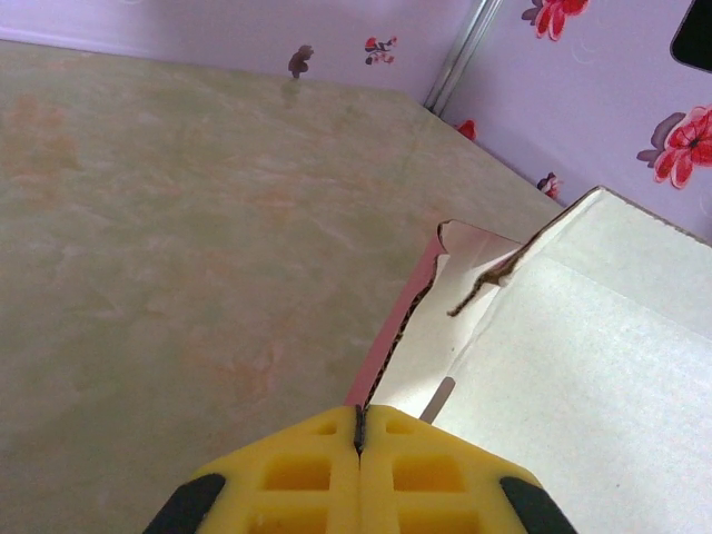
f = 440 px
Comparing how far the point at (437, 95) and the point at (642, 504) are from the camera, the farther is the point at (437, 95).
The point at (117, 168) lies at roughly 28.0 cm from the camera.
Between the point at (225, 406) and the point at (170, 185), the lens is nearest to the point at (225, 406).
